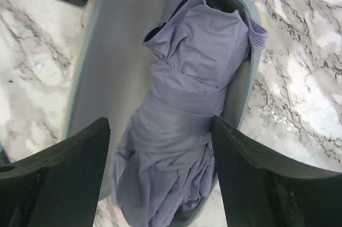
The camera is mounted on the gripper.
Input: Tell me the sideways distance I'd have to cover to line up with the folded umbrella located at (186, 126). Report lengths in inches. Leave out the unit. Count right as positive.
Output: 0.6
